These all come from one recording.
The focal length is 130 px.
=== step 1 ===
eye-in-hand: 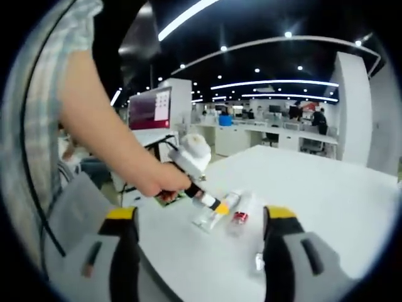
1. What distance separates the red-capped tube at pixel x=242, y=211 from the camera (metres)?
The red-capped tube at pixel x=242, y=211 sits about 0.288 m away.
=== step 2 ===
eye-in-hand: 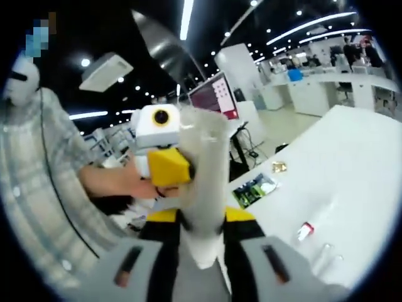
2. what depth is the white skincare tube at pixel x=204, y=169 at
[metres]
It's about 0.080 m away.
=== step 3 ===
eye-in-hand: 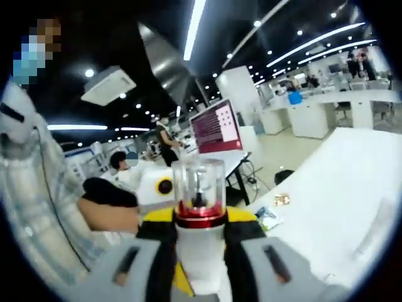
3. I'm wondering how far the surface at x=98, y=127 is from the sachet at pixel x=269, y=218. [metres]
~5.205 m
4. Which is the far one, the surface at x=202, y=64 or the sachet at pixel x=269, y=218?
It's the surface at x=202, y=64.
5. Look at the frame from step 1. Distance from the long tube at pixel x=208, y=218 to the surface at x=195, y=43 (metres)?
About 3.383 m.
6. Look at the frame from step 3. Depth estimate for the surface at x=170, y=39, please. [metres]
It's 1.777 m away.
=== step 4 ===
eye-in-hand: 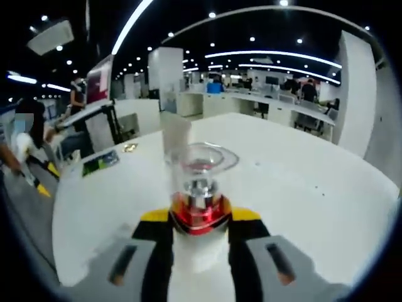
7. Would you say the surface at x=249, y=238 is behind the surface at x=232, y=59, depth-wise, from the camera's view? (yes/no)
no
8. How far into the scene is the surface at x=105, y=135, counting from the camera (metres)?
Somewhere near 1.410 m.
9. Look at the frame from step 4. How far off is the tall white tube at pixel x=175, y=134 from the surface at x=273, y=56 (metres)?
roughly 6.260 m
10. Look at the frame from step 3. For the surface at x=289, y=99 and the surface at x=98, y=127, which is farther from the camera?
That's the surface at x=98, y=127.
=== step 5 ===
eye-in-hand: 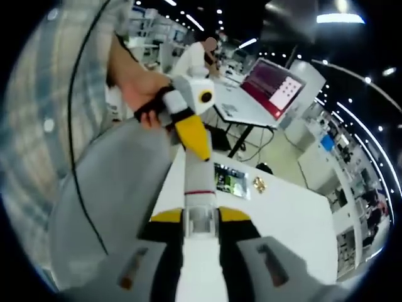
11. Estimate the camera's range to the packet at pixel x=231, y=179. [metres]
It's 0.440 m away.
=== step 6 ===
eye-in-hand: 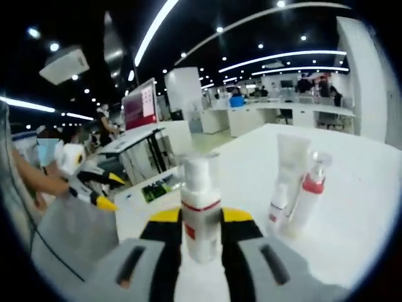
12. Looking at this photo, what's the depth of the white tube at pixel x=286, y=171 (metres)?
About 0.174 m from the camera.
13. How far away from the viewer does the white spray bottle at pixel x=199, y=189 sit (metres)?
It's roughly 0.088 m from the lens.
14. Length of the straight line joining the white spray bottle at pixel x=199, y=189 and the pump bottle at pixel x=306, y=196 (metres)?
I'd say 0.165 m.
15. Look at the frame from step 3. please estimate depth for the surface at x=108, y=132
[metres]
It's about 4.591 m away.
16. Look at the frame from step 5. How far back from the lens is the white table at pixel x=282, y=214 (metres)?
Somewhere near 0.405 m.
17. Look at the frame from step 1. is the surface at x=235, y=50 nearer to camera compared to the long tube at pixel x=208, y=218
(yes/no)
no
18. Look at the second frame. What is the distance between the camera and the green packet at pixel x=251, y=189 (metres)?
0.436 m or so.
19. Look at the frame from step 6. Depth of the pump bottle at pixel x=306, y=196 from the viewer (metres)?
I'd estimate 0.135 m.
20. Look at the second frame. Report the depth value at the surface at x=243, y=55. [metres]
It's about 3.566 m away.
